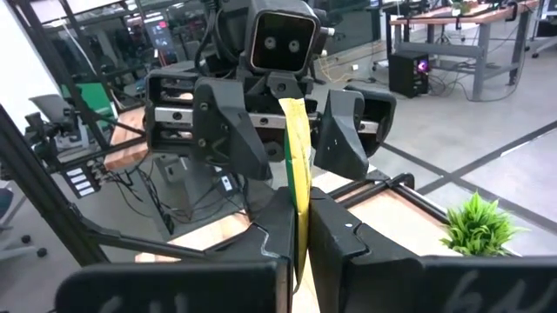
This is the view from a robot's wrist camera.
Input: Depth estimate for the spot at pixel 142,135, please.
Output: about 1.62 m
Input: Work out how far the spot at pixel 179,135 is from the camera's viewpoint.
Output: about 0.20 m
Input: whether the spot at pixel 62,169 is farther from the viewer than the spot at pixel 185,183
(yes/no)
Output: no
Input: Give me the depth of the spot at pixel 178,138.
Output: about 0.20 m
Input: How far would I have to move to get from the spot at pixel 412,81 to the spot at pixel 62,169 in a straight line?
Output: about 3.39 m
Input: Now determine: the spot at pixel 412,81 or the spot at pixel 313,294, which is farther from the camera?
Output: the spot at pixel 412,81
